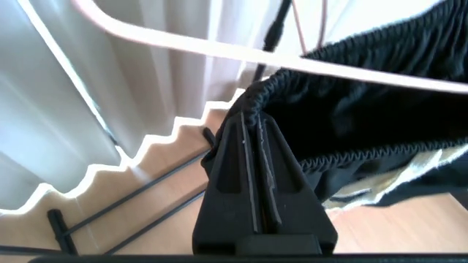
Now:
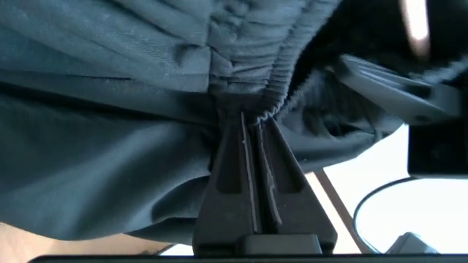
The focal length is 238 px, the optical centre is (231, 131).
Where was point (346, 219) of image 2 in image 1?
out of view
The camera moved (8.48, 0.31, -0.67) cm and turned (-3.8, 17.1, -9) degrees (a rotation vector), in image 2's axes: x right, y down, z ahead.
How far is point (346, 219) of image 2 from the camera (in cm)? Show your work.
Same point in image 1: out of view, so can't triangulate
Depth by eye ≈ 161.6 cm
